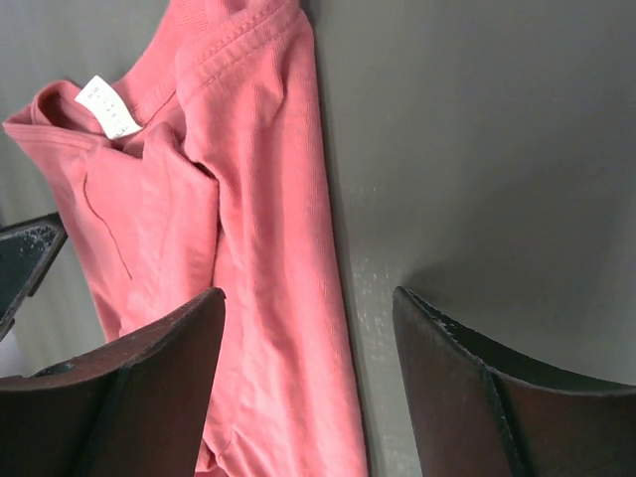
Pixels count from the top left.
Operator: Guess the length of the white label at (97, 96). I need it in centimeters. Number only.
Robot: 3.6
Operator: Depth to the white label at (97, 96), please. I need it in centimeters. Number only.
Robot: 21.7
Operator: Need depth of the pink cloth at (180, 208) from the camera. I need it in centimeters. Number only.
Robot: 18.8
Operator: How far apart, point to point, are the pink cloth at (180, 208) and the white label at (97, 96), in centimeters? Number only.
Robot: 9.2
